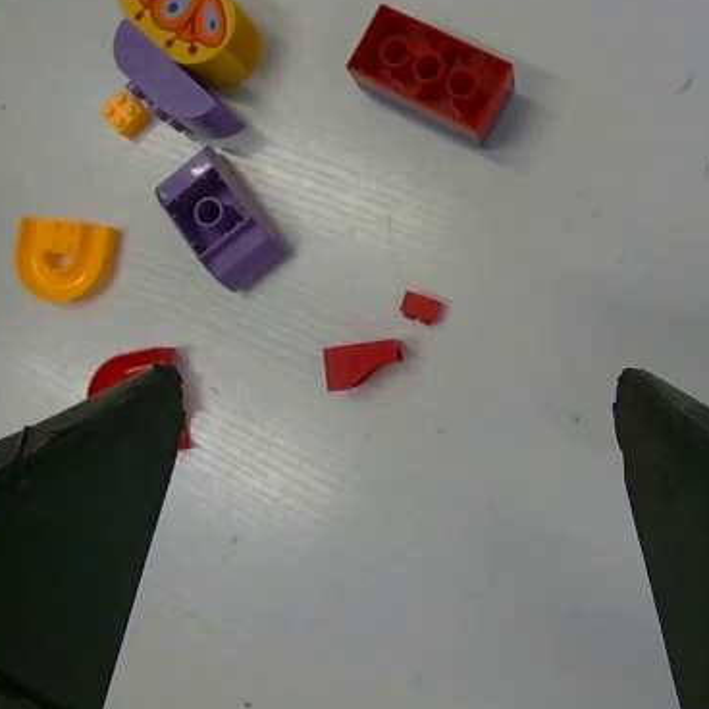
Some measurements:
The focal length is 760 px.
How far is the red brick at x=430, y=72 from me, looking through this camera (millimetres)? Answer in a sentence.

Measured from the camera, the red brick at x=430, y=72 is 326 millimetres away.

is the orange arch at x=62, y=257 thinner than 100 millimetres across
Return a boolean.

True

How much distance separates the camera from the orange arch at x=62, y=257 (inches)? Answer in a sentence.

The distance from the camera to the orange arch at x=62, y=257 is 14.3 inches.

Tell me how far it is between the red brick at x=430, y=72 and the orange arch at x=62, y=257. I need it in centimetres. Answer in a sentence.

The 3D distance between the red brick at x=430, y=72 and the orange arch at x=62, y=257 comes to 19.6 centimetres.

